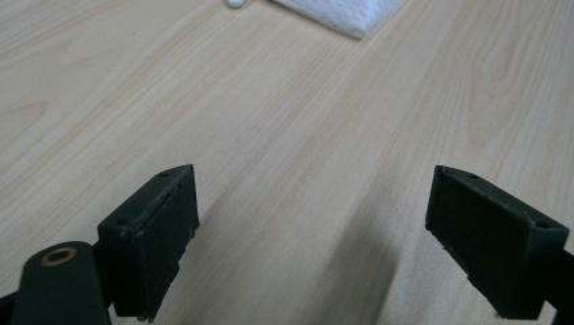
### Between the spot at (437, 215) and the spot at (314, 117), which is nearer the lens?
The spot at (437, 215), I think.

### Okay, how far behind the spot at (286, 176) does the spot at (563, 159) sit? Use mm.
Close to 21 millimeters.

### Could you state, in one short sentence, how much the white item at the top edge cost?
The photo does not show how much it cost.

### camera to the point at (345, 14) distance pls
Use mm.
Close to 170 millimeters.

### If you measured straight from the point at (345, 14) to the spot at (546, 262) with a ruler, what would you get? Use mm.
Roughly 154 millimeters in a straight line.

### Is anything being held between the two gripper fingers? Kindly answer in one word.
No

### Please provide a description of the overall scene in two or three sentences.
The photo looks down at a light surface with a wood-grain pattern, most of which is bare. Two black gripper fingers extend into view from the lower left and the right. At the top edge, a white, soft-looking item is partly visible, with a small pale rounded object beside it.

